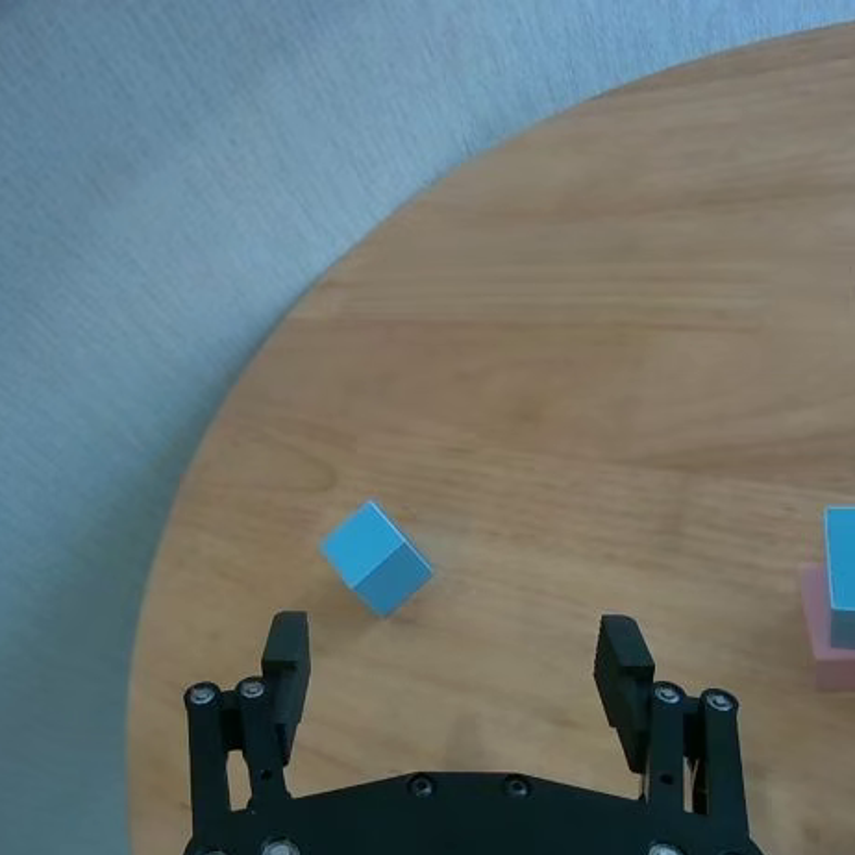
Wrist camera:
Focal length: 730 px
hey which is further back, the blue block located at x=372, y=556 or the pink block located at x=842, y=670 blue block
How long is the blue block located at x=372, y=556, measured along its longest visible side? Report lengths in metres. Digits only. 0.041
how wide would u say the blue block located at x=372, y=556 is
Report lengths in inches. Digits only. 1.1
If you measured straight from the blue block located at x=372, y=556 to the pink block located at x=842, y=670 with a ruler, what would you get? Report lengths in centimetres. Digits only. 16.6
